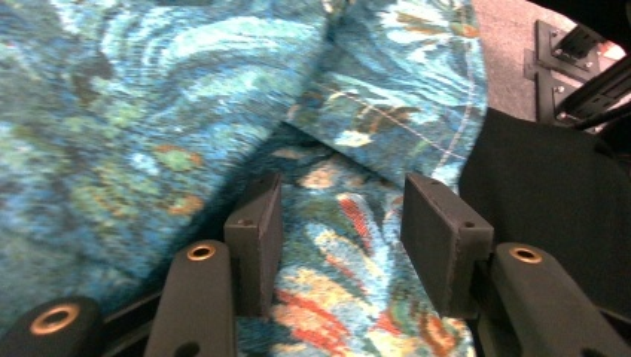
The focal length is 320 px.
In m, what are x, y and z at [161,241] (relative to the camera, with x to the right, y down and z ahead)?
(-0.036, 0.015, 0.076)

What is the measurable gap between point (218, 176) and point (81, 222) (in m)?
0.036

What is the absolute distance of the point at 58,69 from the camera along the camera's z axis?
0.093 meters

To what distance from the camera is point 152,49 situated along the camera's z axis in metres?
0.102

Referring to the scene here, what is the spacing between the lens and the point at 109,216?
84 mm

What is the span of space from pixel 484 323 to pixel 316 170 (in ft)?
0.268

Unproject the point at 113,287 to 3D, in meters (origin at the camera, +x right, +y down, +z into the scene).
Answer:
(-0.044, 0.024, 0.070)

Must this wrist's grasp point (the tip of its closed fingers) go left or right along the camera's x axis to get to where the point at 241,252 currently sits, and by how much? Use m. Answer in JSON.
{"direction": "left", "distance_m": 0.026}

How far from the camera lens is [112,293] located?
0.070 meters

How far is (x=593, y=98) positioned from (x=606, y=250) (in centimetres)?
111.4

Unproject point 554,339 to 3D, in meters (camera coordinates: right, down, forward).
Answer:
(0.036, 0.025, 0.049)

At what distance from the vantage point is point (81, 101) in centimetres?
9.1

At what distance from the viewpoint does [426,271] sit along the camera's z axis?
0.086m

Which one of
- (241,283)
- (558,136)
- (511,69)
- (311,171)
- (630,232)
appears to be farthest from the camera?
(511,69)

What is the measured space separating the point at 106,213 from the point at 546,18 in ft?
6.141

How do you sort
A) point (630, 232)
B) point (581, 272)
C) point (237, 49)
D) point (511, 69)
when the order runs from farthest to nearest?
point (511, 69) → point (630, 232) → point (581, 272) → point (237, 49)

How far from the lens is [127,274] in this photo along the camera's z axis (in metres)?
0.070

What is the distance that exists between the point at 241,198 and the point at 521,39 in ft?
5.343

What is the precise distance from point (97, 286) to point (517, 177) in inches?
9.92

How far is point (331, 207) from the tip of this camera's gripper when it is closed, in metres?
0.015

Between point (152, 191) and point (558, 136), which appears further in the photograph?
point (558, 136)

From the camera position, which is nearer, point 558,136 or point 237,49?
point 237,49

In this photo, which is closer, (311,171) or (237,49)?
(237,49)

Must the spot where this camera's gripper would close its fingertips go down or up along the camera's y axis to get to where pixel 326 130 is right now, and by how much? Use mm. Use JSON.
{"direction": "up", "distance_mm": 28}

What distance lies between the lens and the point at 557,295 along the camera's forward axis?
0.187 feet

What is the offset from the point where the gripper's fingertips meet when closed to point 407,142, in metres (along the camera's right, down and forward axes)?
(0.029, -0.023, 0.022)

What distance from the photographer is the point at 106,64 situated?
0.096m
